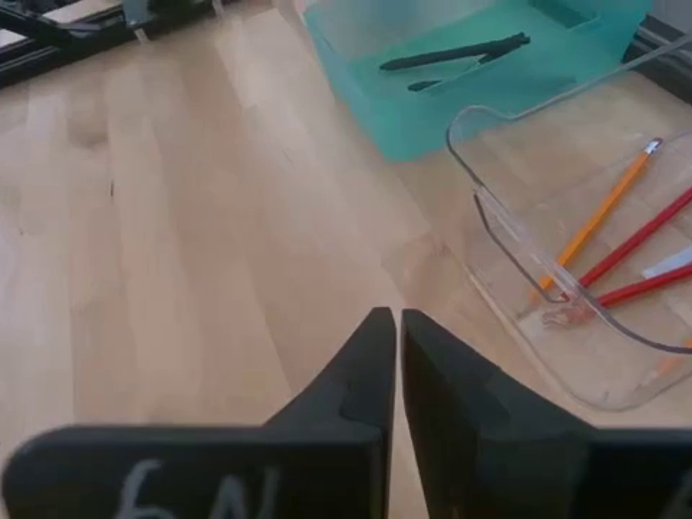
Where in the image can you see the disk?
I can't see the disk here.

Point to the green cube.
I can't find the green cube in this picture.

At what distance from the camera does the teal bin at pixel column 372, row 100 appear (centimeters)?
That's 36.3 centimetres.

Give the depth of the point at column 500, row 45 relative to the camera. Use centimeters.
45.1 centimetres, roughly.

